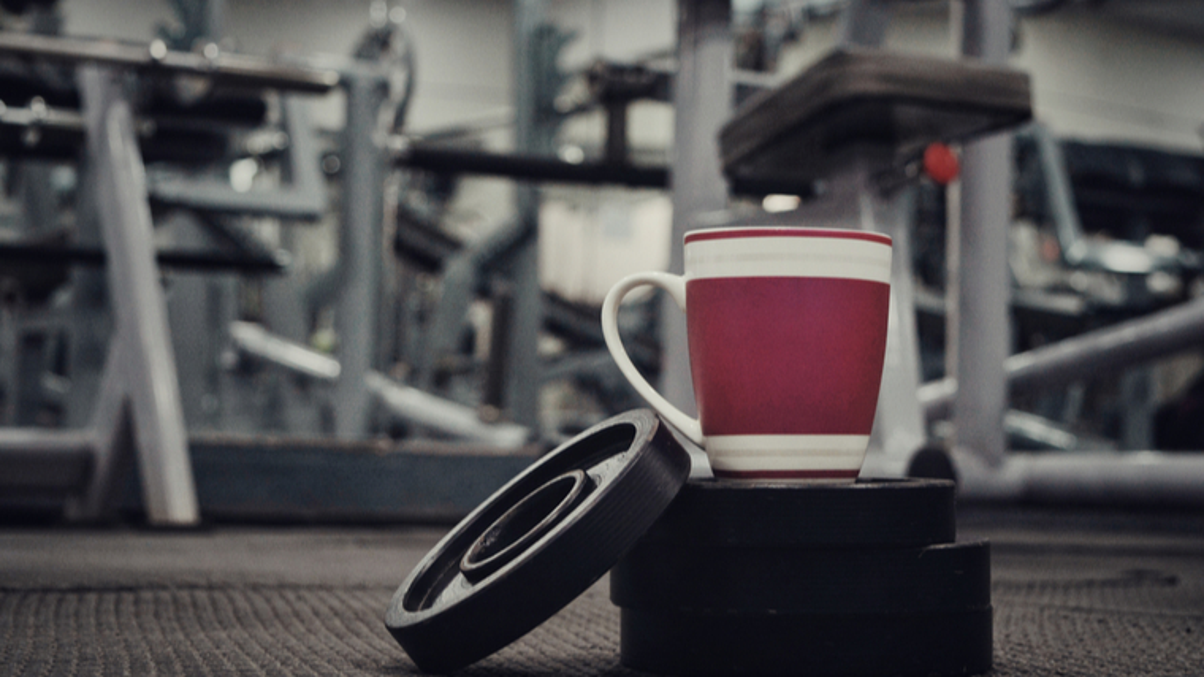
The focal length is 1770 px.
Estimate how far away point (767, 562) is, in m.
0.690
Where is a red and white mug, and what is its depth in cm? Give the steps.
Location: (777, 348)
Endpoints: (761, 227), (792, 478)
Span in the image = sqrt((792 - 761)^2 + (478 - 227)^2) = 253 px
Physical span ≈ 10.5 cm
Distance = focal length * physical span / span in the image = 1770 * 10.5 / 253 = 73.5 cm
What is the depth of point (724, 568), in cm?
69.5
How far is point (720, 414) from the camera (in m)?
0.748
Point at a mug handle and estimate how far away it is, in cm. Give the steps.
Location: (626, 362)
Endpoints: (628, 276), (694, 443)
Span in the image = sqrt((694 - 628)^2 + (443 - 276)^2) = 180 px
Physical span ≈ 7.8 cm
Distance = focal length * physical span / span in the image = 1770 * 7.8 / 180 = 76.7 cm
